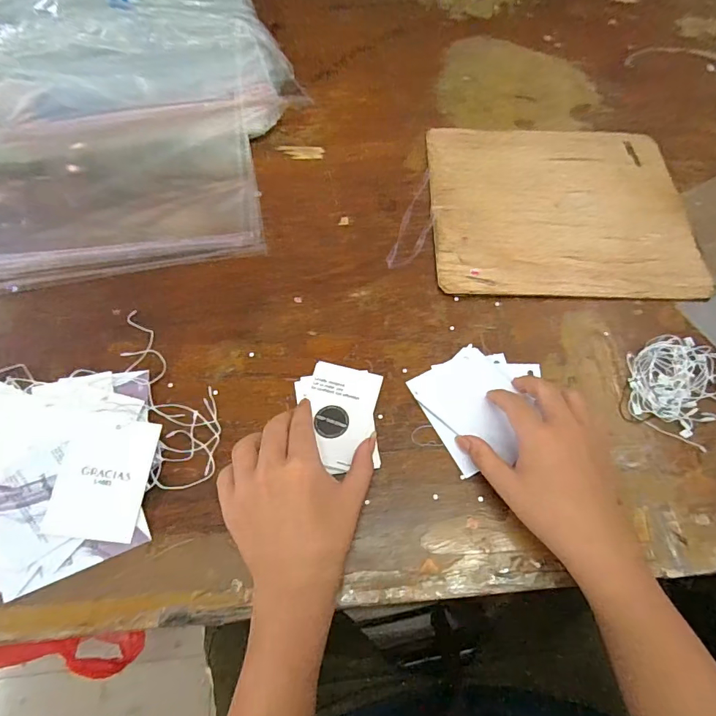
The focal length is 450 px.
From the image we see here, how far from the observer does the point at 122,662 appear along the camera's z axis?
72.0 centimetres

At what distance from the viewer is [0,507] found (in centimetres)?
34.9

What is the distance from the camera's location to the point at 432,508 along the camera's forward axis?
1.191 feet

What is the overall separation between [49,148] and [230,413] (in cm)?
38.1

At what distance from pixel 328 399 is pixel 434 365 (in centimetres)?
10.3

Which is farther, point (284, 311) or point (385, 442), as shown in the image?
point (284, 311)

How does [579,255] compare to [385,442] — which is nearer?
[385,442]

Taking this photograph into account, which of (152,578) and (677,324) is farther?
(677,324)

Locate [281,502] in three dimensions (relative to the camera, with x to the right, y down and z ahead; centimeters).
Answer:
(-5.0, 9.7, 30.5)

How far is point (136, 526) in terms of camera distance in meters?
0.36

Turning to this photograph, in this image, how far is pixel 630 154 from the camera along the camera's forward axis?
21.17 inches

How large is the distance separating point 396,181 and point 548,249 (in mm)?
190

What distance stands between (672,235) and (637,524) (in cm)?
32.0

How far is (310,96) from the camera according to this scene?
59.3 centimetres

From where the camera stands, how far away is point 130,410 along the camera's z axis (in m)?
0.40

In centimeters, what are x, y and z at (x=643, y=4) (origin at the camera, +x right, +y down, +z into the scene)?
(44.6, -54.9, 69.7)

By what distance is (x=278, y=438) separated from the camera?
33.8 centimetres

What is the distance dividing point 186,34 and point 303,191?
0.765 ft

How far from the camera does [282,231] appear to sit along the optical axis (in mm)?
505

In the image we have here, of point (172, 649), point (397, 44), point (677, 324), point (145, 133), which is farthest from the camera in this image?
point (172, 649)

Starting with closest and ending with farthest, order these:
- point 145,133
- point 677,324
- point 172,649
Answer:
point 677,324 → point 145,133 → point 172,649

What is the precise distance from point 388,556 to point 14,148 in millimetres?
574

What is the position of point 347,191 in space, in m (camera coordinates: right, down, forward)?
(-0.009, -0.189, 0.530)
